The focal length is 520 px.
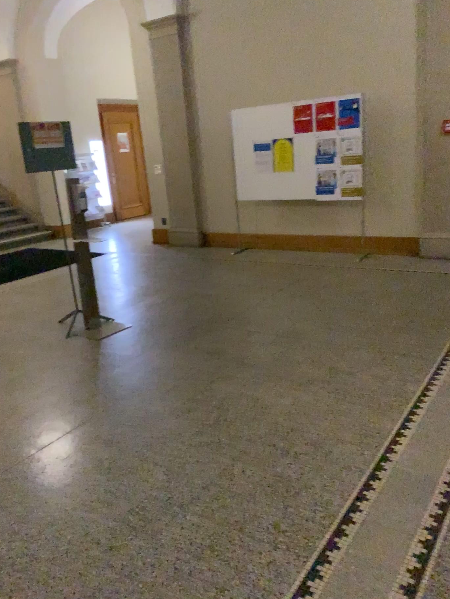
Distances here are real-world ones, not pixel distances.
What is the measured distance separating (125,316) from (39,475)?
247cm

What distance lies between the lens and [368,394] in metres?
3.15

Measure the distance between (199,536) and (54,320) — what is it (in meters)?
3.34

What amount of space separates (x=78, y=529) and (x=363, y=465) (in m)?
1.31

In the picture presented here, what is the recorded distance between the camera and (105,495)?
2.43 m

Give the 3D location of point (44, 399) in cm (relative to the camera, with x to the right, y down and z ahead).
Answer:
(-118, 66, 345)

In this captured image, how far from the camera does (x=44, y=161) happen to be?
174 inches

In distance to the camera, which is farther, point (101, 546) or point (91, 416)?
point (91, 416)

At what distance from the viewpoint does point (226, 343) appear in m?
4.15

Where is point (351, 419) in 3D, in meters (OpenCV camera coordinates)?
(0.70, 0.66, 2.90)

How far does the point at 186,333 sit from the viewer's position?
444cm

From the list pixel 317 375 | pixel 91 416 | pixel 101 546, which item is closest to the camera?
pixel 101 546

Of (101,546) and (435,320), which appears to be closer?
(101,546)

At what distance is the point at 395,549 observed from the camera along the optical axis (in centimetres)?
198

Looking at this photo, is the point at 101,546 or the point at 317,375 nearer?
the point at 101,546

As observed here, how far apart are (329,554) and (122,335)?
289cm

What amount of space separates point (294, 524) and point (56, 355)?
8.69ft

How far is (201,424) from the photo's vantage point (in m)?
2.99

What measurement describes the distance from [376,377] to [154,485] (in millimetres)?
1606

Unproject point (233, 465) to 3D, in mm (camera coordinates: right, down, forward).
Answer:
(42, 813, 2577)

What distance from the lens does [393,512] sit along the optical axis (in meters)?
2.16

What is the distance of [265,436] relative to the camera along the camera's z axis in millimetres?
2815

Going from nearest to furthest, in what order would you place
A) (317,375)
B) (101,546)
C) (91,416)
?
(101,546)
(91,416)
(317,375)
